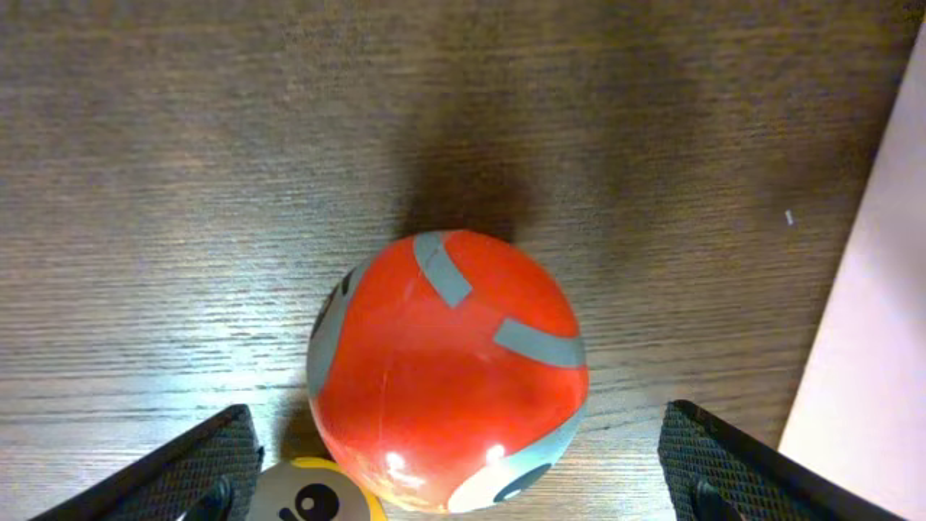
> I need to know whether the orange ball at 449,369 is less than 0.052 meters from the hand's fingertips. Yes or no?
Yes.
